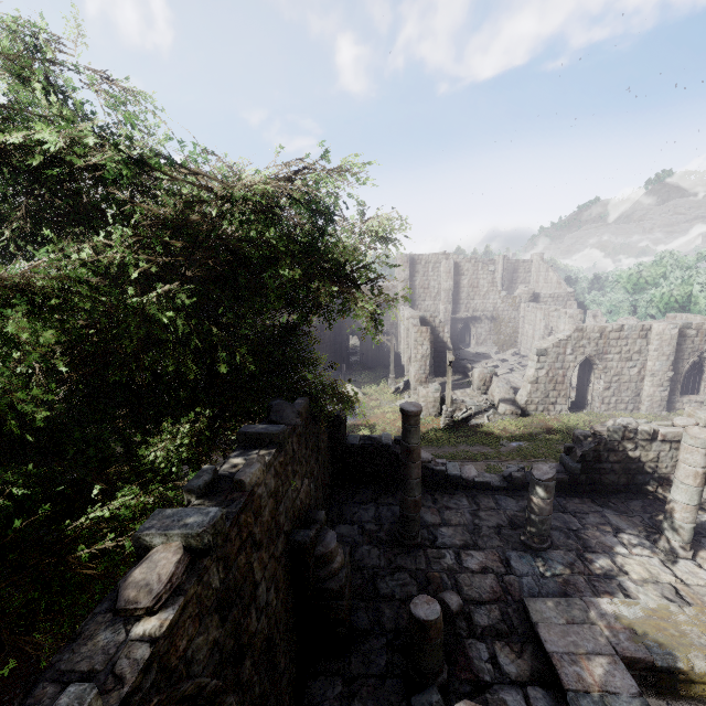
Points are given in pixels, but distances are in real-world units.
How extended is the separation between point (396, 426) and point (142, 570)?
20089 millimetres

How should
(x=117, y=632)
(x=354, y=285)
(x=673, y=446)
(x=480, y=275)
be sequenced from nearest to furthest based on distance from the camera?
(x=117, y=632) → (x=354, y=285) → (x=673, y=446) → (x=480, y=275)

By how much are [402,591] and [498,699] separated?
2.64m

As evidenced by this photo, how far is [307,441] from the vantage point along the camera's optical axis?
7816mm

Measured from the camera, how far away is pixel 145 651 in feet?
8.70

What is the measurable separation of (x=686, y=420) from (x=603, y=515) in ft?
13.6

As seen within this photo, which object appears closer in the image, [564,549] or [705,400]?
[564,549]

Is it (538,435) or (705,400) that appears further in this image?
(538,435)

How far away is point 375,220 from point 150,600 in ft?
31.2

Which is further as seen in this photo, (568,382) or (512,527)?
(568,382)

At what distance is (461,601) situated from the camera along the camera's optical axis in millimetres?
7852

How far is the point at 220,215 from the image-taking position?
462 cm

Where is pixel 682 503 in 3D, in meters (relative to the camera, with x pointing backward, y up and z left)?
(-8.86, -3.78, -8.26)

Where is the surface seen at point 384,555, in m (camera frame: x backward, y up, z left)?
(-9.50, -5.45, -0.85)

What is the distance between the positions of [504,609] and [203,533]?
7581 millimetres

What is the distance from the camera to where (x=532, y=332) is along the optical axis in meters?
39.3

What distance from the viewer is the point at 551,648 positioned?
666 cm

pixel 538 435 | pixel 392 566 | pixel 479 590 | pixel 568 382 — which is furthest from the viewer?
pixel 568 382

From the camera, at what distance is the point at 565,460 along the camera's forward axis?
39.1 feet

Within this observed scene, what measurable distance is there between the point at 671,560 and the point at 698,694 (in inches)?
133

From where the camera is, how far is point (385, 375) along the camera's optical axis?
3628 centimetres

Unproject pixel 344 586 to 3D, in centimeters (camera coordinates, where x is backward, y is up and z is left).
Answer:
(-691, -457, 16)

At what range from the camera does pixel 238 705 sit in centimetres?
402
